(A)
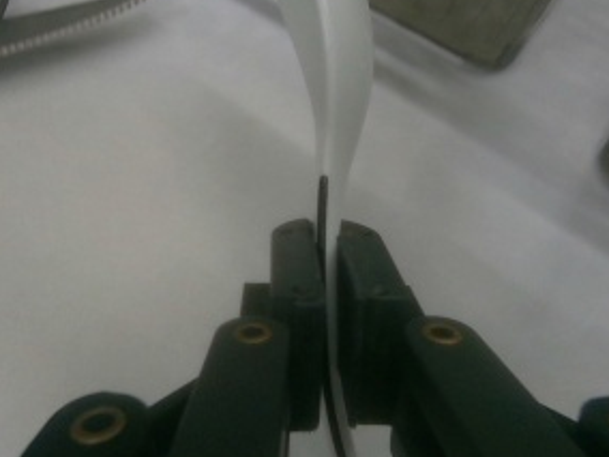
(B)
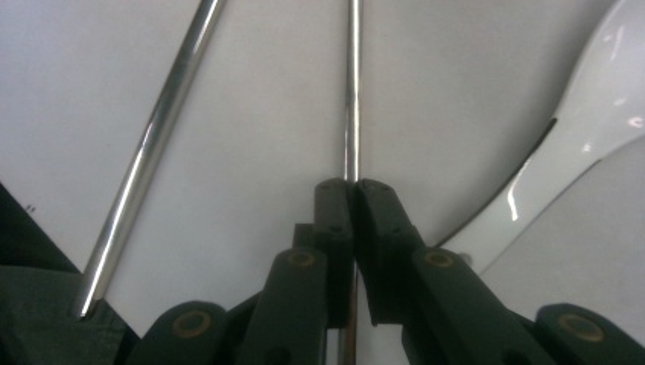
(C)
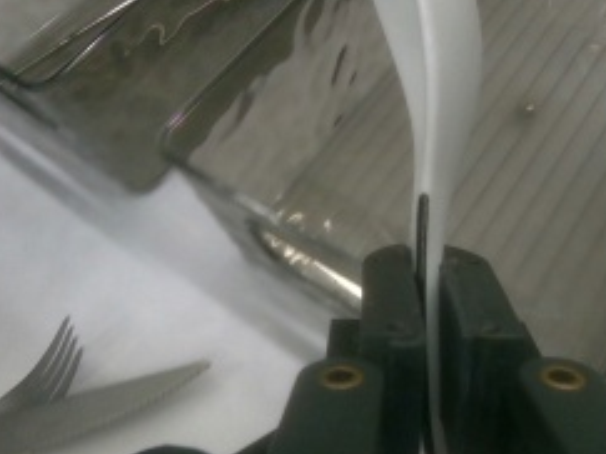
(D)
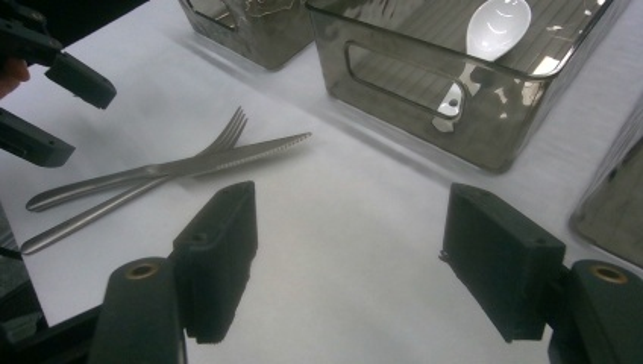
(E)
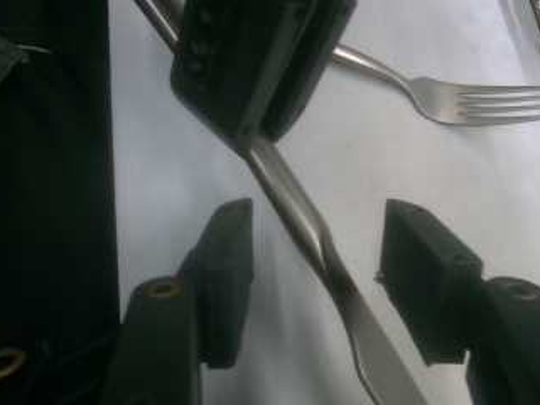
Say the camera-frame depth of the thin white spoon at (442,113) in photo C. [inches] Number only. 3.6
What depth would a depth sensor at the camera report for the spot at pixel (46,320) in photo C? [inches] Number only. 10.0
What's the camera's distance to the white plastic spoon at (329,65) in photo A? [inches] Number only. 3.8
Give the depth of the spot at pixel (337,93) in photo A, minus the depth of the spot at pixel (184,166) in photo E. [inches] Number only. -1.2
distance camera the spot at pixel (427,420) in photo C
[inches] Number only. 3.1
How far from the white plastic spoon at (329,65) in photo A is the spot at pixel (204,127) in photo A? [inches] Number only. 3.1
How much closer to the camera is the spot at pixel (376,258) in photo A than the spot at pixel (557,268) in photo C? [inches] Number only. 4.8
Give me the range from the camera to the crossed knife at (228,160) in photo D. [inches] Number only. 9.4
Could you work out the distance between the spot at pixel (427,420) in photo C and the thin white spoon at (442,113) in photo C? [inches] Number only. 2.0
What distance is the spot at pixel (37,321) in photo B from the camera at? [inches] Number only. 6.9
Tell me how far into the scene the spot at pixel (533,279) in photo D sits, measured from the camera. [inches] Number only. 2.7
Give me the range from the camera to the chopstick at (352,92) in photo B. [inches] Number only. 4.3
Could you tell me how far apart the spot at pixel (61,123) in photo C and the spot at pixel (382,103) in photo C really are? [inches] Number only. 5.6
